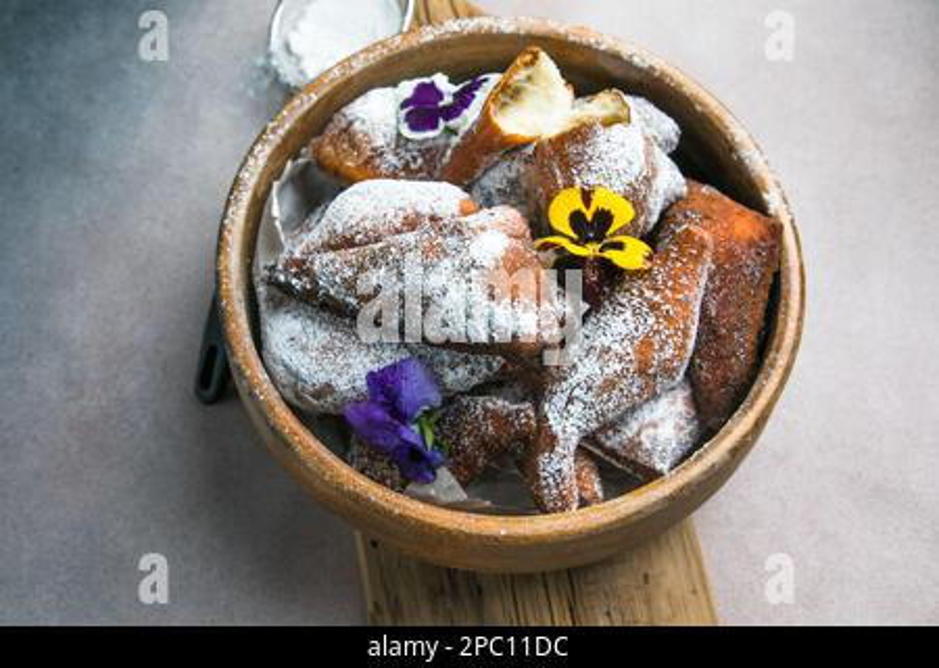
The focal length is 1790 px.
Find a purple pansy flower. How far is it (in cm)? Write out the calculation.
Location: (401, 418)
Opposite edges: (387, 366), (416, 481)
Span in the image = √((416 − 387)² + (481 − 366)²) = 119 px
Physical span ≈ 4.8 cm
Depth = focal length × physical span ÷ span in the image = 1790 × 4.8 ÷ 119 = 72.2 cm
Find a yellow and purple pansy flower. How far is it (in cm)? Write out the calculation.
Location: (595, 228)
Opposite edges: (549, 205), (649, 253)
Span in the image = √((649 − 549)² + (253 − 205)²) = 111 px
Physical span ≈ 4.6 cm
Depth = focal length × physical span ÷ span in the image = 1790 × 4.6 ÷ 111 = 74.2 cm
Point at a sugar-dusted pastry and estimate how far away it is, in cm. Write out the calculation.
Location: (445, 280)
Opposite edges: (268, 270), (560, 297)
Span in the image = √((560 − 268)² + (297 − 270)²) = 293 px
Physical span ≈ 11.8 cm
Depth = focal length × physical span ÷ span in the image = 1790 × 11.8 ÷ 293 = 72.1 cm
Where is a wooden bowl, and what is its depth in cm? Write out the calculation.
Location: (506, 533)
Opposite edges: (476, 566), (539, 24)
Span in the image = √((539 − 476)² + (566 − 24)²) = 546 px
Physical span ≈ 23.2 cm
Depth = focal length × physical span ÷ span in the image = 1790 × 23.2 ÷ 546 = 76.1 cm
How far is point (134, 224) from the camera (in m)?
1.012
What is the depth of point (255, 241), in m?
0.798
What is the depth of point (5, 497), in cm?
95.2
